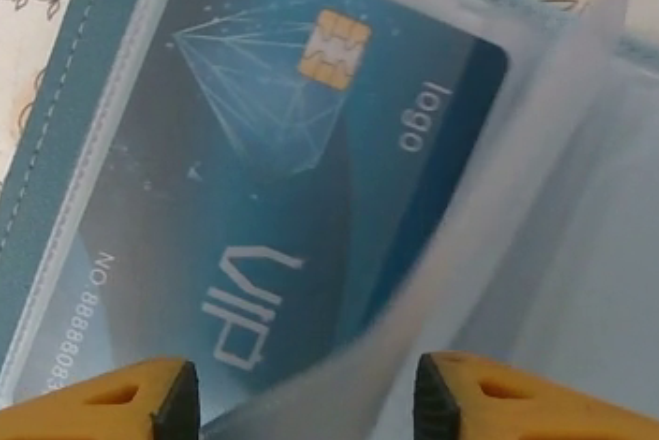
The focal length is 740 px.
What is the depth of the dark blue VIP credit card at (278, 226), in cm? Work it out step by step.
Actual span ≈ 5.3 cm
Endpoints: (105, 158), (402, 276)
Apparent span = √((402 - 105)² + (276 - 158)²) = 320 px
Distance from the camera = focal length · actual span / apparent span = 740 · 5.3 / 320 = 12.3 cm
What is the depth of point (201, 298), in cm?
12.3
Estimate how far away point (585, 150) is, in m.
0.12
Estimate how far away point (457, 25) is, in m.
0.12
